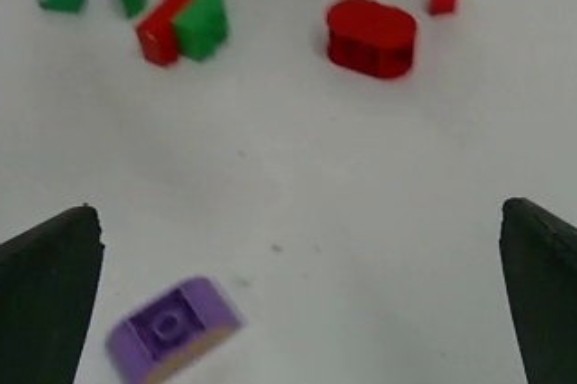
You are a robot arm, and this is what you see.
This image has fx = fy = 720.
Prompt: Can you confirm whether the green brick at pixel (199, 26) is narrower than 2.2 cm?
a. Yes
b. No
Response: b

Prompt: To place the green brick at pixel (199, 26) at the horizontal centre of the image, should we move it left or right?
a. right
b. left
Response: a

